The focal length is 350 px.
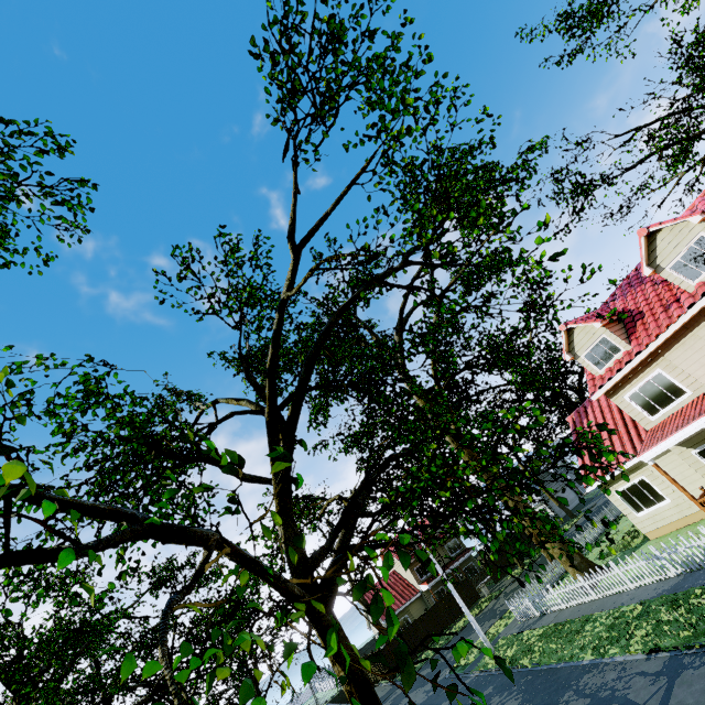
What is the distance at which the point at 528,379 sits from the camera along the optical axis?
25.0 meters

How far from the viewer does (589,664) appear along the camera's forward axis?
11.9m

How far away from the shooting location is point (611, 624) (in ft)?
42.8

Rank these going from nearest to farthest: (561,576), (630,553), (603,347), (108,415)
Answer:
(108,415)
(603,347)
(630,553)
(561,576)

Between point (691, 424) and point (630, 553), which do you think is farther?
point (630, 553)

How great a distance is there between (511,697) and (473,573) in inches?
1263

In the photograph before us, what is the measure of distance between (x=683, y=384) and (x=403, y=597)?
37089 mm

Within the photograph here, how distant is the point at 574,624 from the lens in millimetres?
15133

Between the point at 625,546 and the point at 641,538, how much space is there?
39.4 inches

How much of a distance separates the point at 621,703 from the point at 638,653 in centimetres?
214

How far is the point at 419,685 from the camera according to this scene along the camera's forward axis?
23.2 m

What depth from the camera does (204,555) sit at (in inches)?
140

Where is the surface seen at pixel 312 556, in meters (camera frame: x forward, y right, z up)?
(5.70, -0.65, -3.31)

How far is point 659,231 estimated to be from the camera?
44.1 ft

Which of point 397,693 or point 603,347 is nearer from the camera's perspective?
point 603,347

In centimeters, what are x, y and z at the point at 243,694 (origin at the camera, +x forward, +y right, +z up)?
(148, -46, -144)

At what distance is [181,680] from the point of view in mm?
1300

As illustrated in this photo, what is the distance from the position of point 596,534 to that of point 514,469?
2942cm

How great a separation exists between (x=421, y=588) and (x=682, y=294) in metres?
38.9

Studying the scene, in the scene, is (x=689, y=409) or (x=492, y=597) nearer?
(x=689, y=409)

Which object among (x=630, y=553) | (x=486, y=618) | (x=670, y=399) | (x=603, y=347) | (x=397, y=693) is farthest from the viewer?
(x=486, y=618)

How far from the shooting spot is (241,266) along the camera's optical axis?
6.94m

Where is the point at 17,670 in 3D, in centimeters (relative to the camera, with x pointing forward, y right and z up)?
(1073, -1021, -967)
